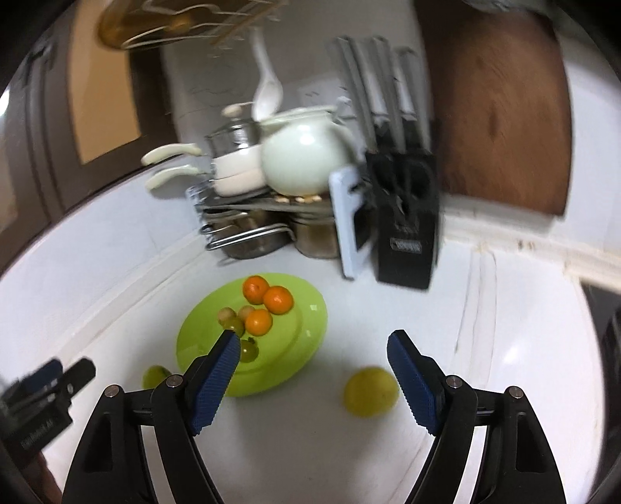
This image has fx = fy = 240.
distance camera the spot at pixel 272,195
39.5 cm
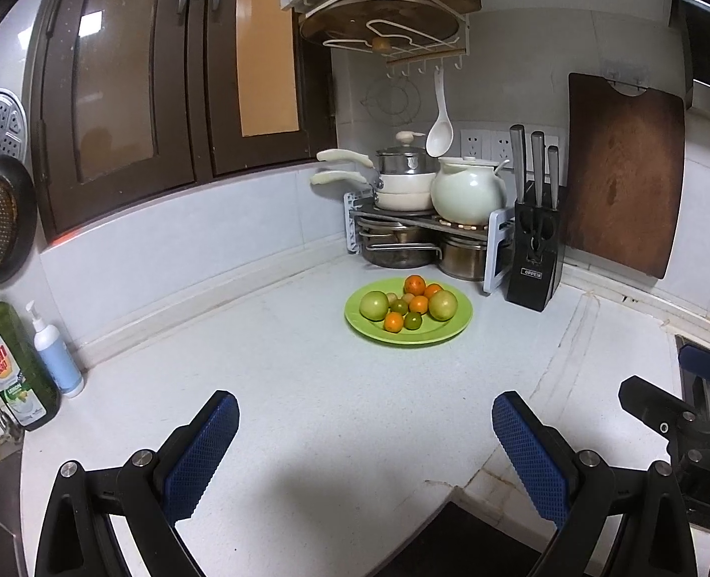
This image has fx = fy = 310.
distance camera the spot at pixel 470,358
41.5 cm
